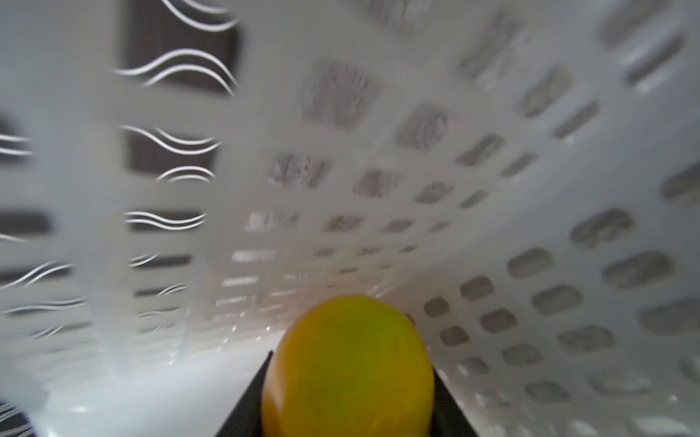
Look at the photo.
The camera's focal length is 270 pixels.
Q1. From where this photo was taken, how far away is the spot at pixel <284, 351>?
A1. 2.8 in

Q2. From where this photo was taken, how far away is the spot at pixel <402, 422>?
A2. 2.5 in

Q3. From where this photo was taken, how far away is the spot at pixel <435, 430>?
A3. 2.7 in

